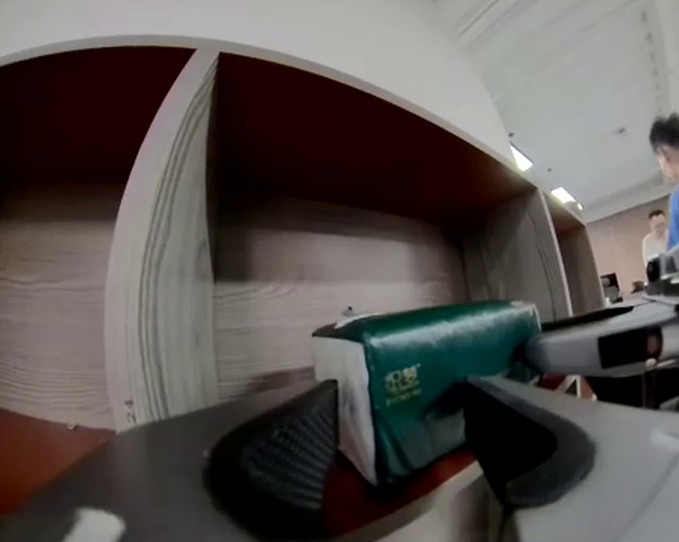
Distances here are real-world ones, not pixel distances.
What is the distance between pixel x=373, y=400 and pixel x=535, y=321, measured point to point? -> 12.6 cm.
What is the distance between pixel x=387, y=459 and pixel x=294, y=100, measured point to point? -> 18.3 cm.
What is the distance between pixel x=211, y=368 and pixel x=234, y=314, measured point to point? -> 4.8 cm.
